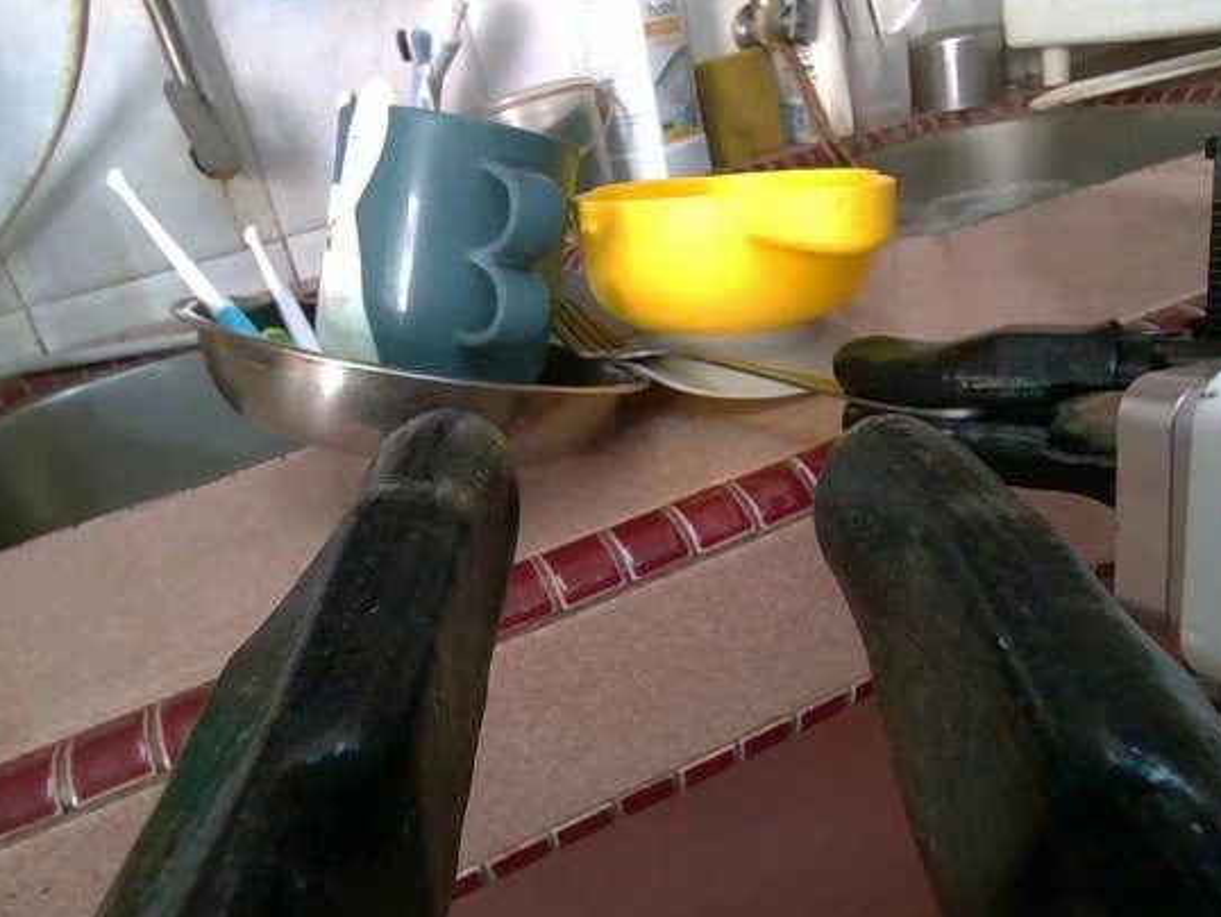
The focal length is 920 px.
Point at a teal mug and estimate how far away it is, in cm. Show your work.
Position in the image: (464, 205)
Edge pixels: (360, 229), (555, 263)
Span in the image = √((555 − 360)² + (263 − 229)²) = 198 px
Actual span ≈ 5.8 cm
Distance from the camera = focal length × actual span ÷ span in the image = 920 × 5.8 ÷ 198 = 26.9 cm
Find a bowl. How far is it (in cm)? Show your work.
Position in the image: (770, 248)
Edge pixels: (585, 265), (884, 242)
Span in the image = √((884 − 585)² + (265 − 242)²) = 300 px
Actual span ≈ 10.0 cm
Distance from the camera = focal length × actual span ÷ span in the image = 920 × 10.0 ÷ 300 = 30.7 cm
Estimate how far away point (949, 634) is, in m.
0.073
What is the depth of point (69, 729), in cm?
21.6
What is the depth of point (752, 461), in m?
0.269
